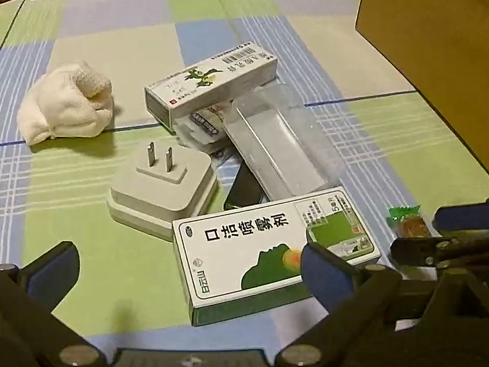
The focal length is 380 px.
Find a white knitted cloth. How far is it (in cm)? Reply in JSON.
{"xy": [68, 101], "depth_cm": 26.6}
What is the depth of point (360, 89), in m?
0.362
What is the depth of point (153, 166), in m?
0.249
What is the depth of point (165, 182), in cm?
24.3
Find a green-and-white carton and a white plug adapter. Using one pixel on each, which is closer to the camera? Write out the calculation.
Green-and-white carton: at (238, 259), depth ~ 20.0 cm
White plug adapter: at (168, 181), depth ~ 24.3 cm
Compare the depths: 20.0 < 24.3
Closer: green-and-white carton
